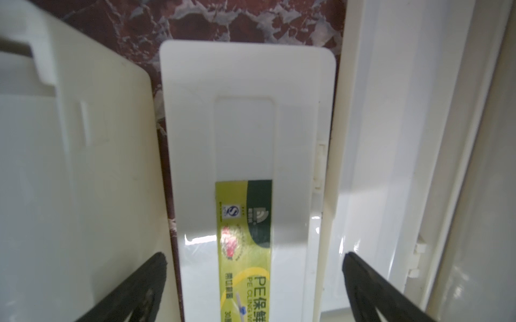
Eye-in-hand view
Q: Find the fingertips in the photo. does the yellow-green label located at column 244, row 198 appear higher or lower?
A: In the photo, the yellow-green label located at column 244, row 198 appears higher than the fingertips.
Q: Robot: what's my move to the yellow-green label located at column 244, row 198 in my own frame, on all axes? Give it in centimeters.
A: The yellow-green label is 0.6 centimetres left, 2.7 centimetres up and 1.5 centimetres forward.
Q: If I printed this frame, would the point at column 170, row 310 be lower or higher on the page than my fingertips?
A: The point at column 170, row 310 is lower in the frame.
